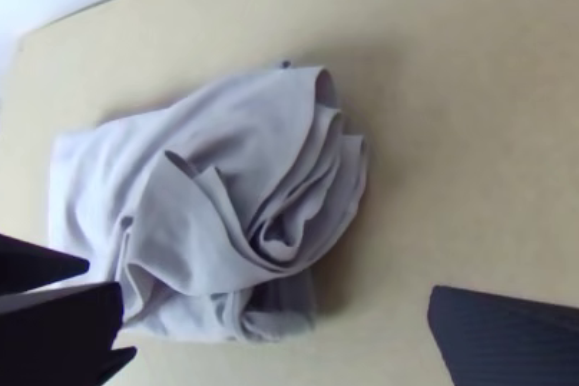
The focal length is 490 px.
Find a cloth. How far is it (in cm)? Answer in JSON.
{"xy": [205, 190], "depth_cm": 29.8}
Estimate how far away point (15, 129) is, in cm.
62.0
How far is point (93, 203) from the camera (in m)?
0.412
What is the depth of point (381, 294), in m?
0.286
